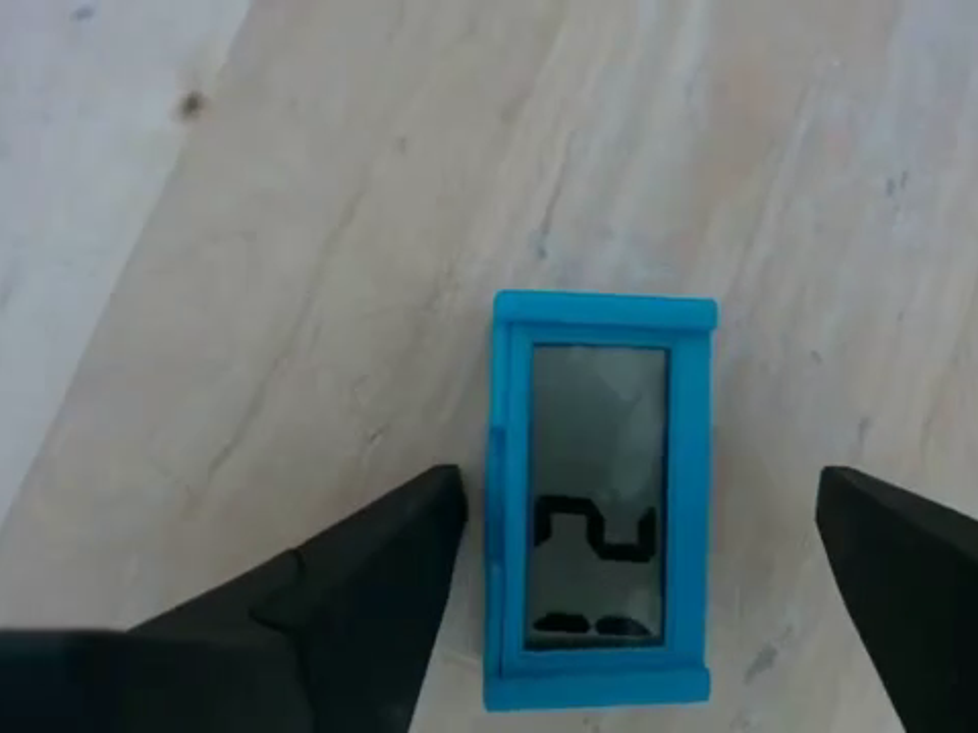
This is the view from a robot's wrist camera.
Question: how far is the hand from the blue timer at pixel (600, 363) at the finger tips
(1) 15 mm
(2) 48 mm
(3) 27 mm
(4) 8 mm
Answer: 3

